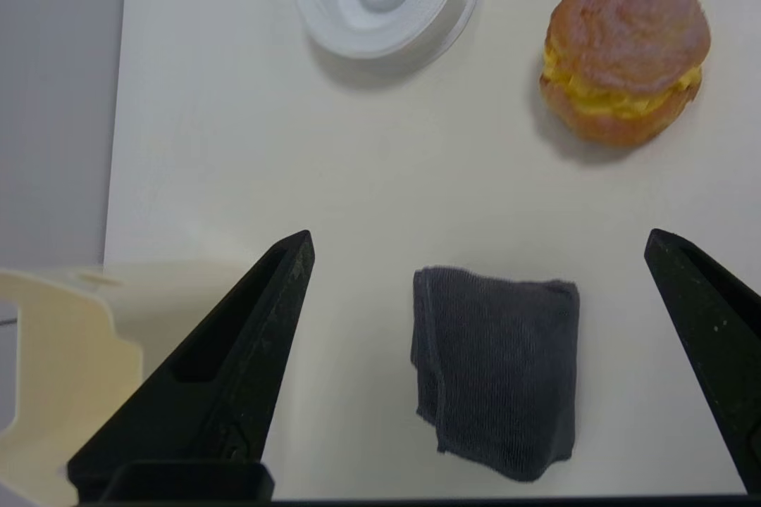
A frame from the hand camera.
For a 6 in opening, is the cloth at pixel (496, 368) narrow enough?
yes
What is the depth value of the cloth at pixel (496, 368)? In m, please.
0.227 m
